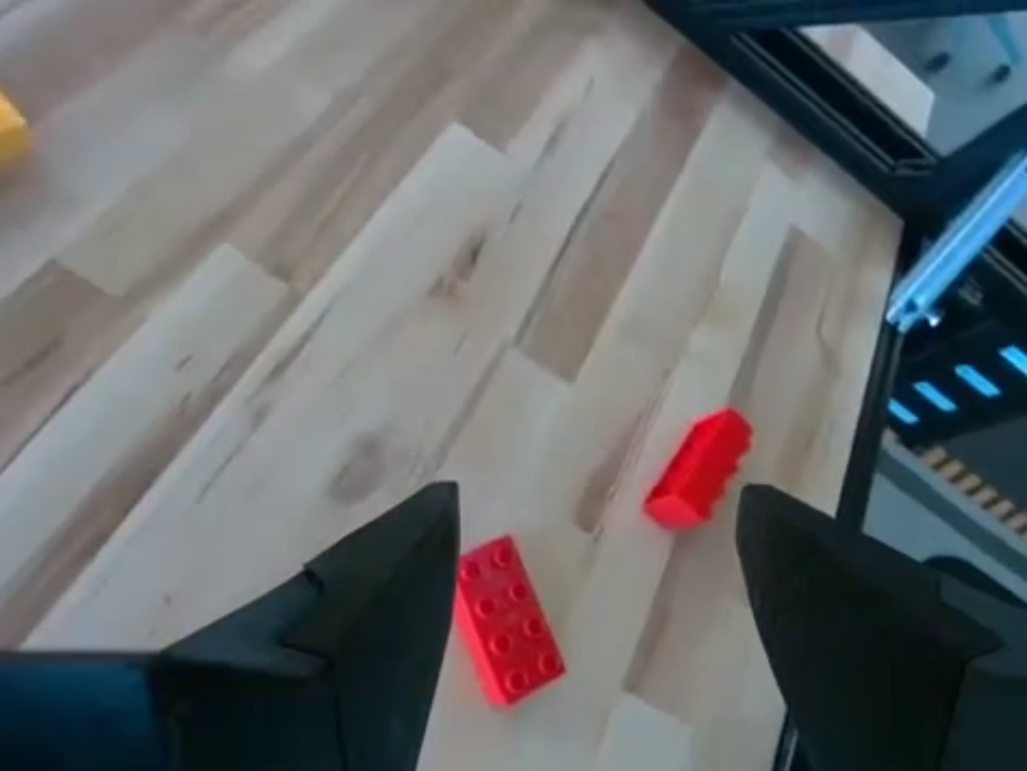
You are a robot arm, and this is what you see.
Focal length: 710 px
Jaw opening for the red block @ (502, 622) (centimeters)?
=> 3.3 centimeters
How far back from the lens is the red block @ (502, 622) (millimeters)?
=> 292 millimeters
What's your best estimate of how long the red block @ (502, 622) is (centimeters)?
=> 6.2 centimeters
